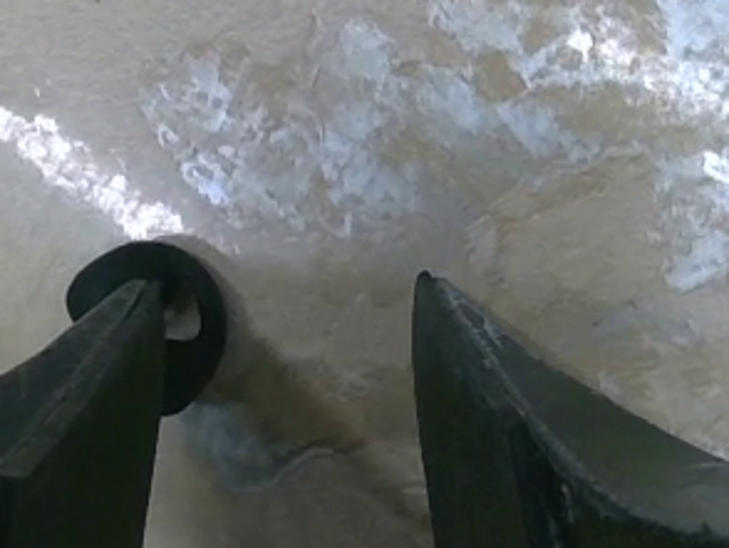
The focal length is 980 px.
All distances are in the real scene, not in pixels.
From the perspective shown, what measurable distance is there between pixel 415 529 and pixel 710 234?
6.4cm

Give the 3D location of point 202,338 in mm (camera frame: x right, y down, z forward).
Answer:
(-27, 10, 160)

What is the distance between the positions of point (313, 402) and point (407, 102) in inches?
1.98

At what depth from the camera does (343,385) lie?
0.158m

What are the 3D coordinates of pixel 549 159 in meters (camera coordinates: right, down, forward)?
(0.028, -0.017, 0.149)

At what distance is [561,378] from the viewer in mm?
104

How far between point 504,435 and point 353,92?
79 millimetres

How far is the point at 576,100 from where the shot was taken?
0.147 meters

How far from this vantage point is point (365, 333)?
0.157 metres

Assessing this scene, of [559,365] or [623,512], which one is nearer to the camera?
[623,512]

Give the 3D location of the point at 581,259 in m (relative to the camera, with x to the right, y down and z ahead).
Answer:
(0.032, -0.003, 0.150)

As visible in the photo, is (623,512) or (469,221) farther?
(469,221)

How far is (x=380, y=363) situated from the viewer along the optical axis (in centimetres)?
15.7

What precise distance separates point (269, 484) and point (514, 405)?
7.7cm

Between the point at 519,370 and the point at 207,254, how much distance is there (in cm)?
7.1

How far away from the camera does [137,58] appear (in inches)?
6.25

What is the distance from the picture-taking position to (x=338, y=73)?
153 millimetres

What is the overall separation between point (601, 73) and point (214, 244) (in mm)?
66

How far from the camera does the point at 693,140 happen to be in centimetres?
14.5

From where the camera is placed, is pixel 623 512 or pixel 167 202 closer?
pixel 623 512

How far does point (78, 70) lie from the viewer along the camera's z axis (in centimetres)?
16.1
